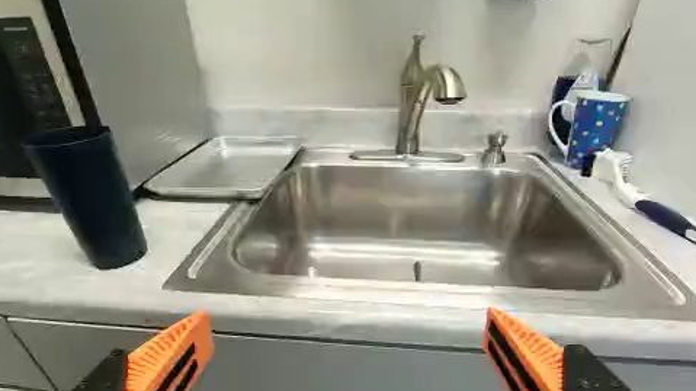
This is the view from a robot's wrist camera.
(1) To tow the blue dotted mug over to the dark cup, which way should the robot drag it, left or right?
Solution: left
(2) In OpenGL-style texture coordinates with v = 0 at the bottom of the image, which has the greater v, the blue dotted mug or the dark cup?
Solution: the blue dotted mug
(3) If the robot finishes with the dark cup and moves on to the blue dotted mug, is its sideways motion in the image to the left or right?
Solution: right
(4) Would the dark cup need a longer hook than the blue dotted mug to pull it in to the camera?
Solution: no
